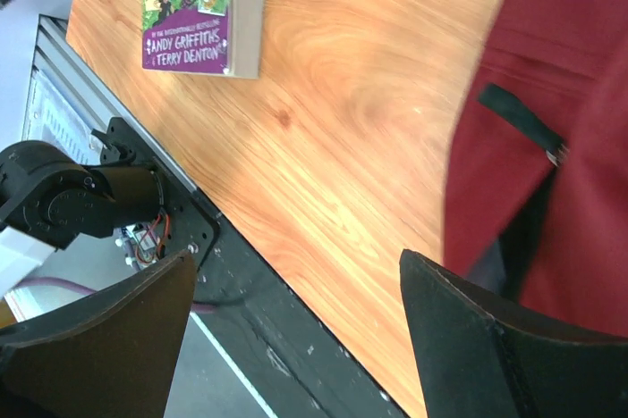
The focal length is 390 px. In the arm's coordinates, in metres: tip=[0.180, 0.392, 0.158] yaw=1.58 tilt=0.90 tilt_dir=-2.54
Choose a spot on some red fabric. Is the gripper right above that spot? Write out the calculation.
Red fabric: pixel (581, 55)
Going straight down, the gripper lands at: (410, 208)
Error right in the picture ~ 0.088 m
Error up in the picture ~ 0.084 m
Picture right, in the arm's axes = (cos(yaw), sin(yaw)) = (cos(1.58), sin(1.58)) = (-0.009, 1.000)
Picture up, in the arm's axes = (-sin(yaw), cos(yaw)) = (-1.000, -0.009)
Move = error right * picture right + error up * picture up = 0.088 * (-0.009, 1.000) + 0.084 * (-1.000, -0.009) = (-0.085, 0.087) m
Goal = tip + move = (0.180, 0.392) + (-0.085, 0.087) = (0.095, 0.479) m
Length of the move = sqrt((-0.085)**2 + 0.087**2) = 0.122 m
Lined up (within 0.02 m)? 0.122 >= 0.02, so no
